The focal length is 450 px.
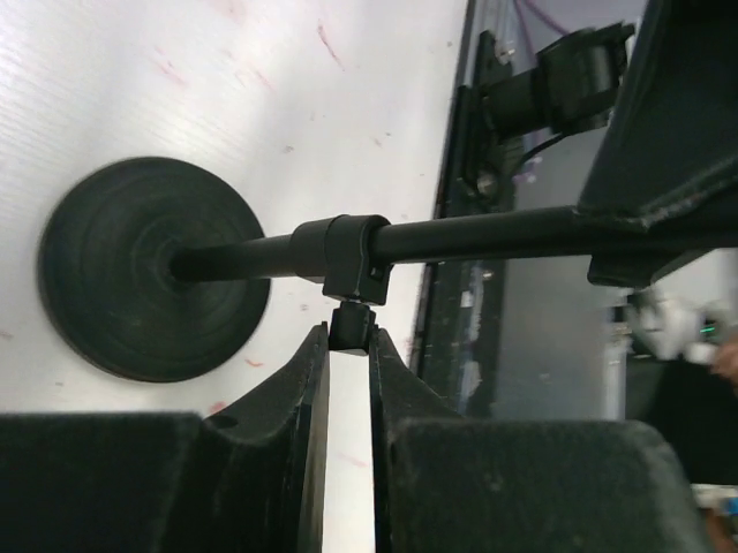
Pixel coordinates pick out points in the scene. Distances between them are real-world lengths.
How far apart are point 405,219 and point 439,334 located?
0.363ft

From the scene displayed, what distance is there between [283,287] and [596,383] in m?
0.62

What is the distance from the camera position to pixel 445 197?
44.2 cm

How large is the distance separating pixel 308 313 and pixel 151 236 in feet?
0.38

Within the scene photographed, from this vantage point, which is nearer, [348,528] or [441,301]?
[348,528]

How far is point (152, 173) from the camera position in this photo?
0.743 ft

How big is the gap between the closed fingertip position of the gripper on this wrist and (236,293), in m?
0.13

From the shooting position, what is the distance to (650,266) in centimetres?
9.5

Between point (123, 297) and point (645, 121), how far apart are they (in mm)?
214

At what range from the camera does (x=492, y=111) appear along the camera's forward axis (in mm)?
485

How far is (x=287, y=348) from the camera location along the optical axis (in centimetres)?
29.1

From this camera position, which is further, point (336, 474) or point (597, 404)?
point (597, 404)

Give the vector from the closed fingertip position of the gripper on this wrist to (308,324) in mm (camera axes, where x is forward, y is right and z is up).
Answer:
(156, -36, -10)

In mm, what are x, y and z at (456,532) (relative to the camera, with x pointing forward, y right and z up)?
(29, 5, -16)

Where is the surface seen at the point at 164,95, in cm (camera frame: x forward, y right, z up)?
(24.3, -11.3, 10.2)

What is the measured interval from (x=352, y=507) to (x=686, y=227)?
11.79 inches

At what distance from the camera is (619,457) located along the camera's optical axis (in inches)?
1.25

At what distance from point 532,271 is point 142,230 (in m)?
0.47

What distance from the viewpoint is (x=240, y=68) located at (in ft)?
0.92

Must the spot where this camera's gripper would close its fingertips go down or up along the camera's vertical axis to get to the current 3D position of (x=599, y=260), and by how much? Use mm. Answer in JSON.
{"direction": "up", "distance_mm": 23}

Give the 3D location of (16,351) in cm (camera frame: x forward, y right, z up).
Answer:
(18.9, -15.1, -3.0)

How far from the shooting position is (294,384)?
0.10 meters

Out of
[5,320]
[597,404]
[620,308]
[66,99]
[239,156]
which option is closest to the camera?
[5,320]

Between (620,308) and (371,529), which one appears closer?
(371,529)

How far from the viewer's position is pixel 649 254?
96 mm

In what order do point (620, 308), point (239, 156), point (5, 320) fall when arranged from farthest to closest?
point (620, 308), point (239, 156), point (5, 320)

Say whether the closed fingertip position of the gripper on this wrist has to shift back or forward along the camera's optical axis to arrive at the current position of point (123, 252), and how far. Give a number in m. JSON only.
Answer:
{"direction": "forward", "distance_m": 0.063}
